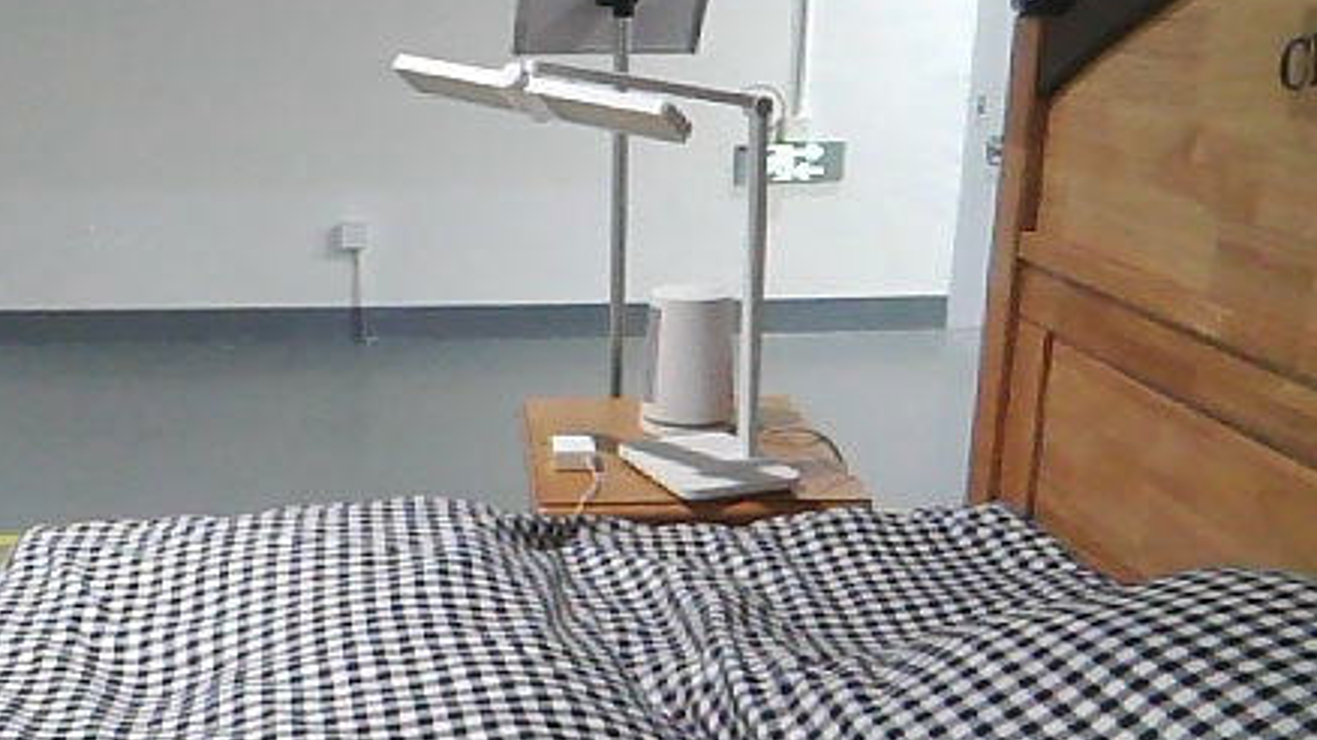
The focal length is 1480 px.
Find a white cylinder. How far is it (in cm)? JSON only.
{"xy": [690, 320], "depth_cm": 193.5}
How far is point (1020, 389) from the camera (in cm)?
155.3
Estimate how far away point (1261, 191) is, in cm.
110.9
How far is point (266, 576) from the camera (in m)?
1.27
